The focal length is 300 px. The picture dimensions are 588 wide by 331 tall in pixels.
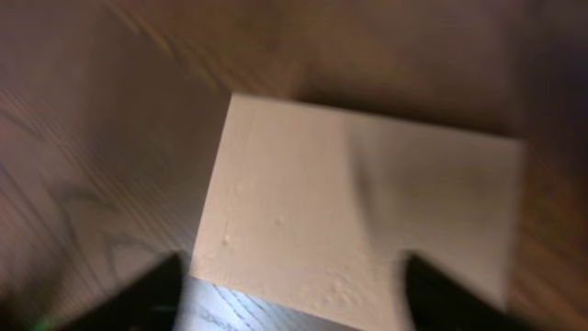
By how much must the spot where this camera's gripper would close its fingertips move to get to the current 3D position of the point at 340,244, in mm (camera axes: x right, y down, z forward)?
(31, 15, 93)

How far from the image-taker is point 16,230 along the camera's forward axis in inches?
14.39

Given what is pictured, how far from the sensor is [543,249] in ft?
0.84

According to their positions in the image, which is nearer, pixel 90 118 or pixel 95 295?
pixel 95 295

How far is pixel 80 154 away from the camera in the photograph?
14.22 inches

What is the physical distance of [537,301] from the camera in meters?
0.25

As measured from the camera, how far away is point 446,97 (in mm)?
287

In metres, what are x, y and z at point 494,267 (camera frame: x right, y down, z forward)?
(0.116, 0.059, 0.168)

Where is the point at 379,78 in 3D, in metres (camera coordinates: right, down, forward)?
(0.090, -0.087, 0.302)

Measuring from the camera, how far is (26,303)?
0.35 metres

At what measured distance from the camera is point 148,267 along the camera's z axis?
326 mm

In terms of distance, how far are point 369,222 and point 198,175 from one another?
20.8 centimetres

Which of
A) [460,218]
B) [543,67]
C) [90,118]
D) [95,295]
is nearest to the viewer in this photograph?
[460,218]

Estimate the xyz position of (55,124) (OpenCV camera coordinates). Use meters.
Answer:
(-0.299, -0.050, 0.374)

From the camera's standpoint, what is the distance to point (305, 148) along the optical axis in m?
0.20

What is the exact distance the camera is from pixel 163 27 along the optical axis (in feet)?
1.18

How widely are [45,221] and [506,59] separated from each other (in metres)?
0.54

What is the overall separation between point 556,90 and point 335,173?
23.7 centimetres

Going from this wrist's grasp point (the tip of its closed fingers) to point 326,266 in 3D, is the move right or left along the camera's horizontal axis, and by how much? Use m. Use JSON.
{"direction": "right", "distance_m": 0.022}

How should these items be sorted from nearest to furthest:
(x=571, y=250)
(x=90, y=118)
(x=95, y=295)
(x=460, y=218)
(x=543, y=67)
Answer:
(x=460, y=218) → (x=571, y=250) → (x=543, y=67) → (x=95, y=295) → (x=90, y=118)

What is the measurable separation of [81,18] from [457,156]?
0.47 metres

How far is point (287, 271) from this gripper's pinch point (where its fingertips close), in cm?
10.3

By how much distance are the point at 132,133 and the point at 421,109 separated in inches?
12.61

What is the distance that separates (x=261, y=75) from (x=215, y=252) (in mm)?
202

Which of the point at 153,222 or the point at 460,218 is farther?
the point at 153,222

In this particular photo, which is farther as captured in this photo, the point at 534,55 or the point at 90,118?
the point at 90,118

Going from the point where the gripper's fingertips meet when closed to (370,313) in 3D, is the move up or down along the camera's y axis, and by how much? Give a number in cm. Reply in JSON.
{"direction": "down", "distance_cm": 5.5}
